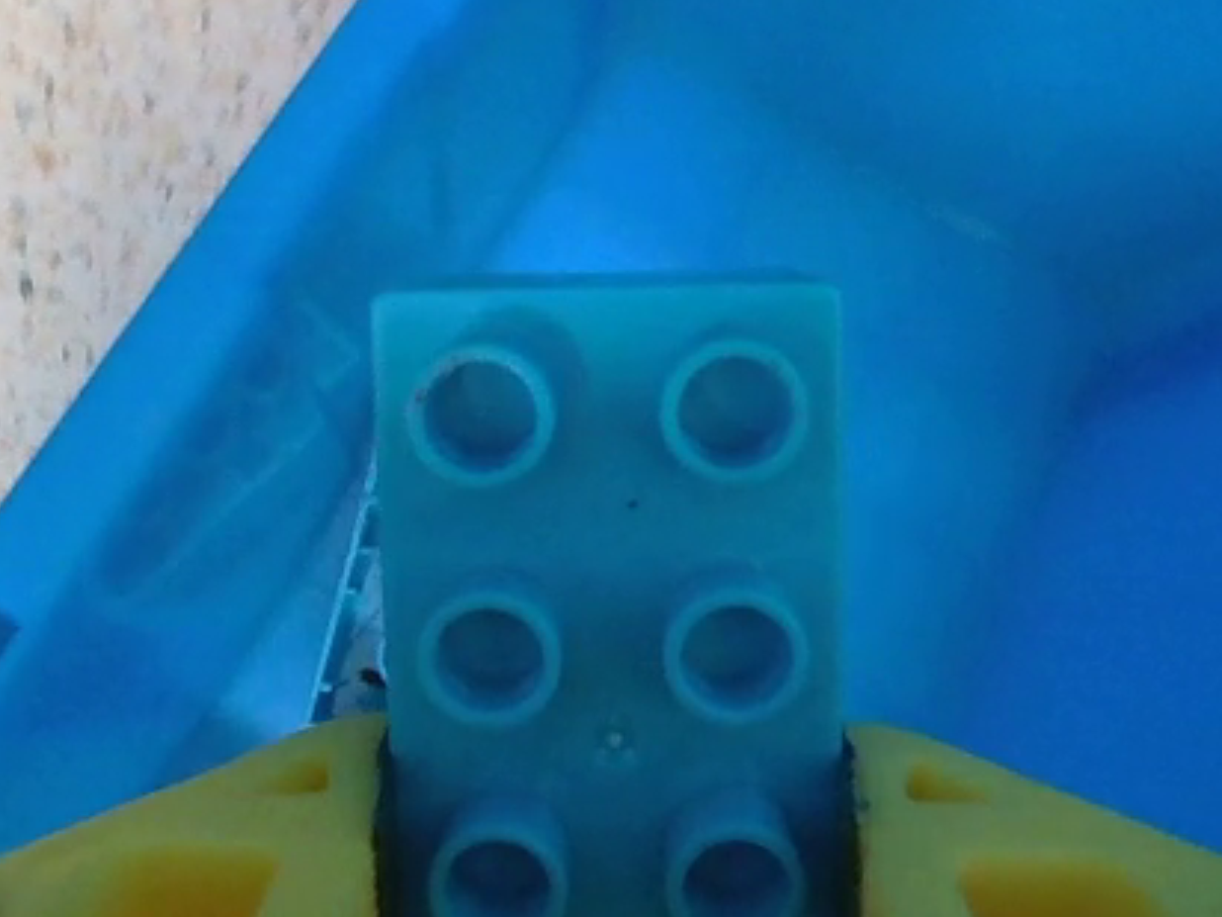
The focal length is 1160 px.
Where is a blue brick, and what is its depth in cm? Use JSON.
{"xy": [606, 514], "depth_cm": 7.8}
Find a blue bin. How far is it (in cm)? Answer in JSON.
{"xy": [1199, 99], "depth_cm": 18.7}
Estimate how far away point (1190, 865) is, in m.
0.07
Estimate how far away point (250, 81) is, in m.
0.25
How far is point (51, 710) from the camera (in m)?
0.13
